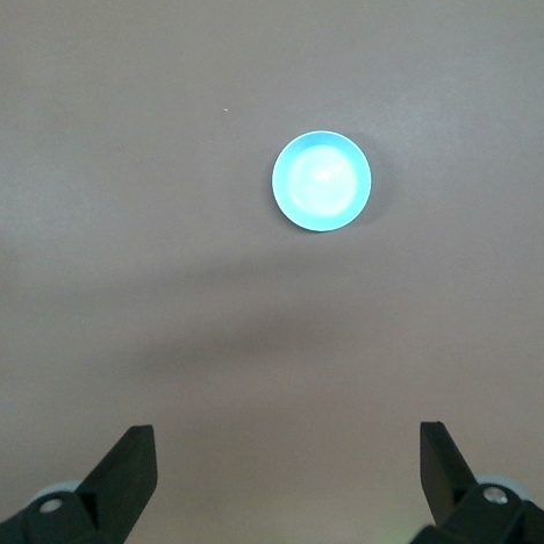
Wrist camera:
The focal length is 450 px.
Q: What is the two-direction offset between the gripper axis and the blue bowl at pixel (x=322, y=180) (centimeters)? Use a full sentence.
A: To line the gripper up with the blue bowl at pixel (x=322, y=180) in its own frame, it should move 2.1 centimeters right and 12.1 centimeters up.
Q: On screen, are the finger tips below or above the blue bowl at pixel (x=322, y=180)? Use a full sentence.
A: The finger tips appear below the blue bowl at pixel (x=322, y=180) in the 2D image.
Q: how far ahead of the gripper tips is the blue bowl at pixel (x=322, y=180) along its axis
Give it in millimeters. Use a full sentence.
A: The fingertips would draw even with the blue bowl at pixel (x=322, y=180) after a forward move of 433 millimeters.
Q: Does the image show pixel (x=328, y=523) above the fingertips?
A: No.
